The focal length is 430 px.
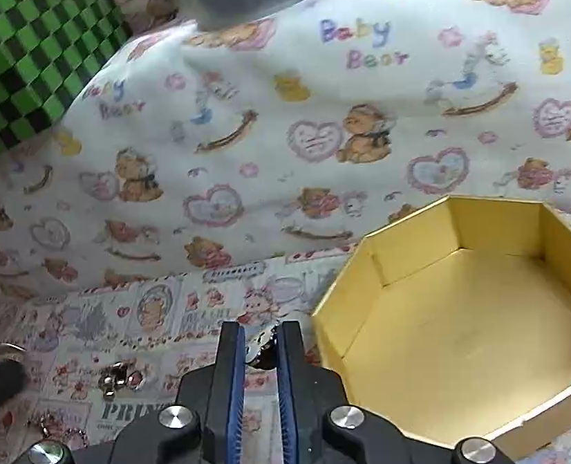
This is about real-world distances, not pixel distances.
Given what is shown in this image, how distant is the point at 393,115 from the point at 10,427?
315 mm

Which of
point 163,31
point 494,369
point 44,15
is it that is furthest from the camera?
point 163,31

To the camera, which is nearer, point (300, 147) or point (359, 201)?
point (300, 147)

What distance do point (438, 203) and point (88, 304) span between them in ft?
0.845

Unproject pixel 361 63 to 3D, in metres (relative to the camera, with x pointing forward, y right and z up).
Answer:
(0.178, 0.035, 0.075)

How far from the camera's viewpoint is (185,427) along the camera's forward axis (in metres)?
0.074

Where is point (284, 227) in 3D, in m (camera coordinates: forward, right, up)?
(0.260, -0.001, 0.003)

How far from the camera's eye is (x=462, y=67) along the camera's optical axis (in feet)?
0.567

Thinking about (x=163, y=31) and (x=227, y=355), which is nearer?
(x=227, y=355)

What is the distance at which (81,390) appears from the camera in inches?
9.49

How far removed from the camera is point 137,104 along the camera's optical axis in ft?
0.664

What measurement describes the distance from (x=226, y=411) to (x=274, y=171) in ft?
0.539

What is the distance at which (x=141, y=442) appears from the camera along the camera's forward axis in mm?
68

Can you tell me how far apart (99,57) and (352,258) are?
0.196 metres

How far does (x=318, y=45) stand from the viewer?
0.574 feet

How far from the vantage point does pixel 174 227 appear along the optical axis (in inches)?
10.34

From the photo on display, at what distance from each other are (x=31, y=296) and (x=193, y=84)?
26.3cm

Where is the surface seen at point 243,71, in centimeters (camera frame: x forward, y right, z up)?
(18.9, -1.9, 7.5)

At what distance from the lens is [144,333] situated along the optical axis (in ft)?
0.862

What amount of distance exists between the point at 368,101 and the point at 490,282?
10.8 centimetres

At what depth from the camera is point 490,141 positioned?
8.10 inches

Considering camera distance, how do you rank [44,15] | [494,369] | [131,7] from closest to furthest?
[494,369] < [44,15] < [131,7]

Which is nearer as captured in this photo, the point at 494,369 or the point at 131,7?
the point at 494,369
